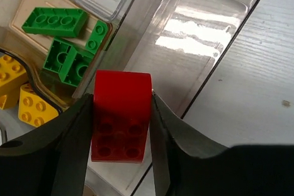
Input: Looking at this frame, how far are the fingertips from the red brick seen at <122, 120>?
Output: I estimate 15 mm.
